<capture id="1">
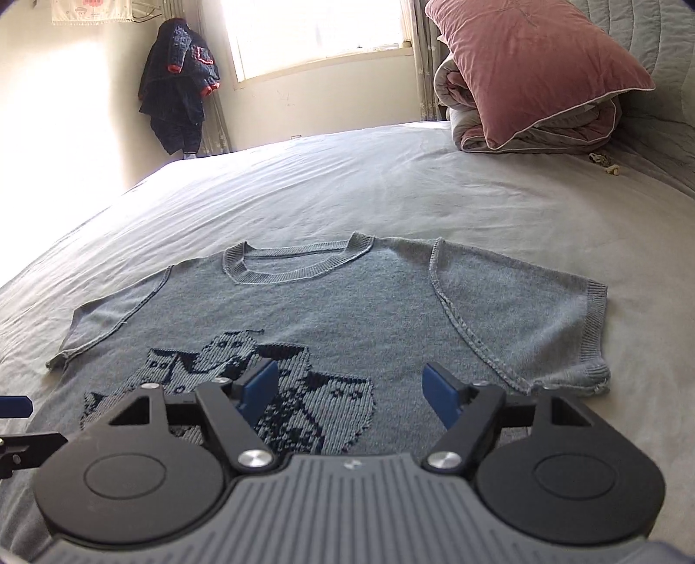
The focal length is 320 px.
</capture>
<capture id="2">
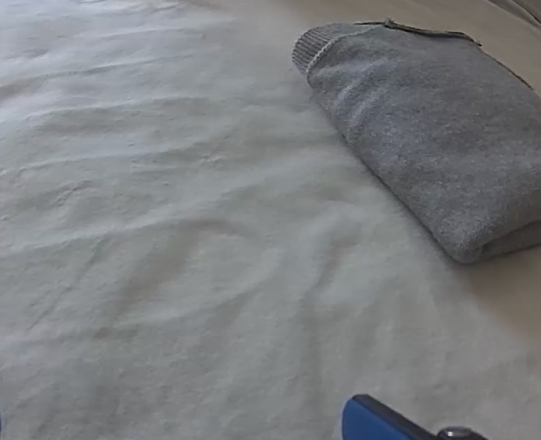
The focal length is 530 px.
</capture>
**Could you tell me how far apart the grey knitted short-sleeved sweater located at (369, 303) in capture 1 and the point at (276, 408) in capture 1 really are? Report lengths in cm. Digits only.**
12.9

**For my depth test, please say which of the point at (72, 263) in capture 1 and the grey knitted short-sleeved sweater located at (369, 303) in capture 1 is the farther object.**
point at (72, 263) in capture 1

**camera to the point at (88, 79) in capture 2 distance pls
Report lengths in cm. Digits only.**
36.8

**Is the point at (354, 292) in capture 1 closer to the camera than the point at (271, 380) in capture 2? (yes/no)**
no

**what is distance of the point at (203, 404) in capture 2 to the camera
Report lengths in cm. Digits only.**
19.7

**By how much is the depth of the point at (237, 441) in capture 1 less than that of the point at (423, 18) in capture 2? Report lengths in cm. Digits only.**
45.8

